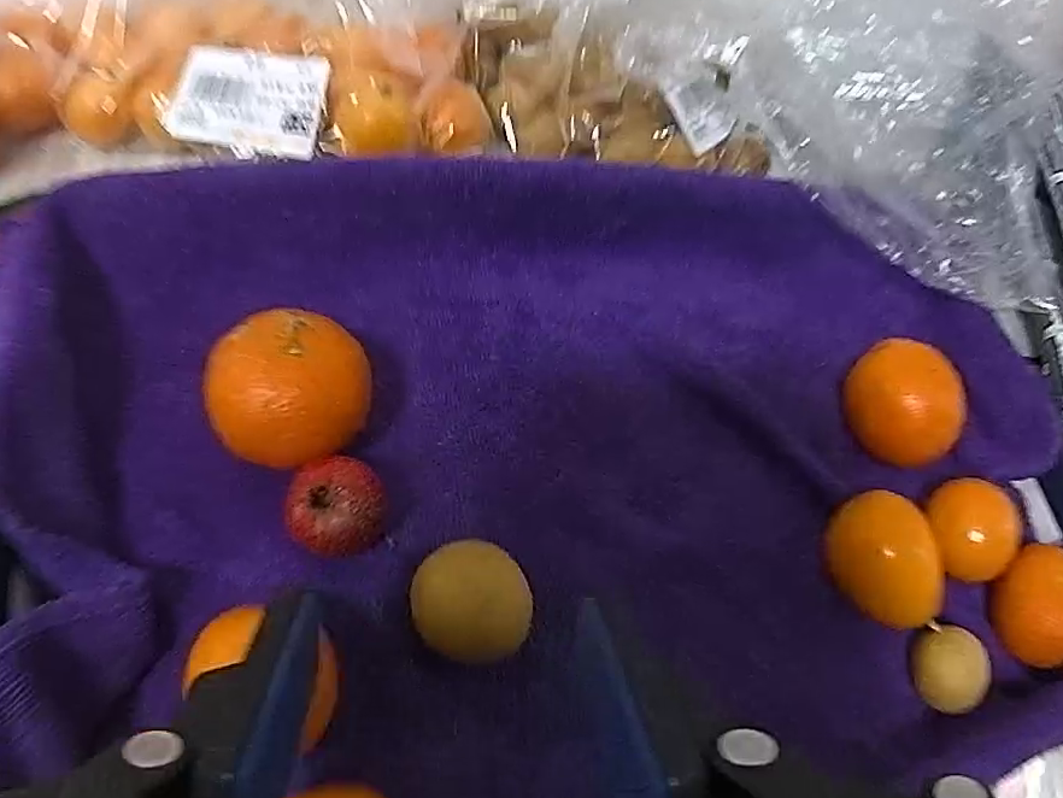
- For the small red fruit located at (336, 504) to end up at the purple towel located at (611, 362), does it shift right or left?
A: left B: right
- B
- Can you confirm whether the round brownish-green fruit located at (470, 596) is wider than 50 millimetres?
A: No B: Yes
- A
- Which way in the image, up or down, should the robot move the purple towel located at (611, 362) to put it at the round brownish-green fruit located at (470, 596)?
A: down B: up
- A
